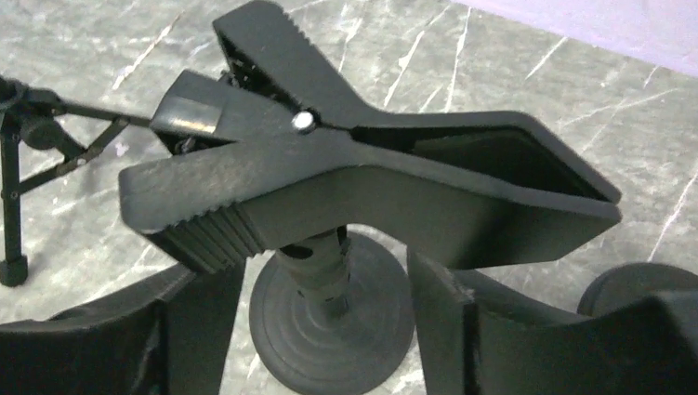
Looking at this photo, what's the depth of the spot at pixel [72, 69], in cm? It's 35.9 cm away.
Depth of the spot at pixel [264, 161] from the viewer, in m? Around 0.064 m.
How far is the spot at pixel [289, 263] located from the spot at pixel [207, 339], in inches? 1.2 in or so.
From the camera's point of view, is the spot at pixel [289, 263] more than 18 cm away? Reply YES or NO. NO.
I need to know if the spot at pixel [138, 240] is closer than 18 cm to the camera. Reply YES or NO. NO.
